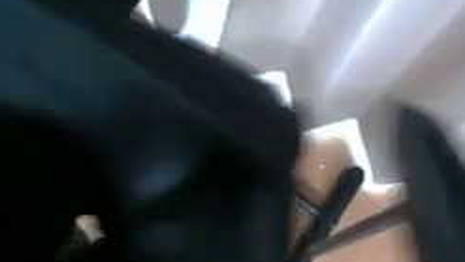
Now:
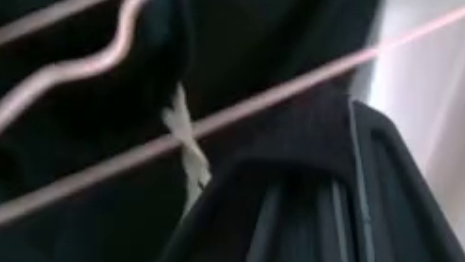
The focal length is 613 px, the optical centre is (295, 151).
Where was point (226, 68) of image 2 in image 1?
out of view
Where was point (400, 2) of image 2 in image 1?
out of view
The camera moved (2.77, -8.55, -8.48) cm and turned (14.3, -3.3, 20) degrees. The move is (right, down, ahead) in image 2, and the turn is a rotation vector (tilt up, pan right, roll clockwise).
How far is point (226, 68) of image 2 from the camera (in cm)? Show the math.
In image 1: out of view, so can't triangulate
Depth by eye: about 45.6 cm
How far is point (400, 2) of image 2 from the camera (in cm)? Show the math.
In image 1: out of view, so can't triangulate
Depth by eye: about 56.3 cm
